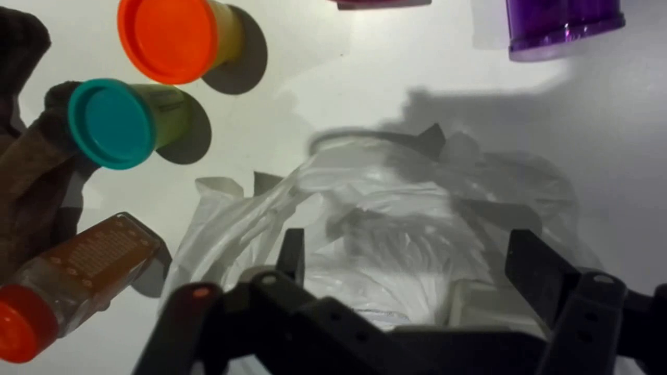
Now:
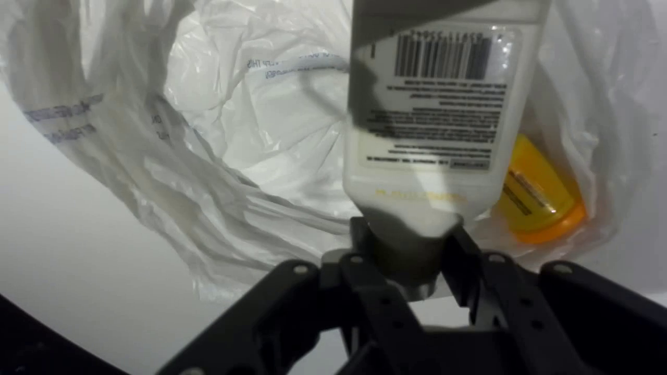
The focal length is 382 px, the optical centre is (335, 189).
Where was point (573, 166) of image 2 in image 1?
out of view
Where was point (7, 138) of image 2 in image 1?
[79, 352]
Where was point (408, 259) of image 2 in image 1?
out of view
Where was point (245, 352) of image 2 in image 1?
on the gripper
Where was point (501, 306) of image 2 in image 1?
on the gripper
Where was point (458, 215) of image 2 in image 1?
moved
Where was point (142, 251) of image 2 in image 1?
out of view
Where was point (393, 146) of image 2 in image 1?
out of view
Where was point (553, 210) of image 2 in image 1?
out of view
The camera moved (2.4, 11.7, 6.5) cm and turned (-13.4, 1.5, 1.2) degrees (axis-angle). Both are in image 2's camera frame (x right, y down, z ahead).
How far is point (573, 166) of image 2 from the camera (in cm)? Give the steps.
Same point in image 1: out of view, so can't triangulate
Depth by eye ≈ 22.6 cm
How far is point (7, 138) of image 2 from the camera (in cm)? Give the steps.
Same point in image 1: (79, 352)
Lens distortion: small
Without the rotation = (79, 352) rotated by (13.4, -1.5, -1.2) degrees = (85, 261)
Parallax in y = 261 - 138 = 123 px
Pixels from centre = 261 - 189 = 72 px
Depth = (focal length × move down - pixels from centre × move ahead) / parallax = (382 × 11.7 - 72 × 6.5) / 123 = (4469.4 - 468) / 123 = 4001.4 / 123 = 32.5 cm
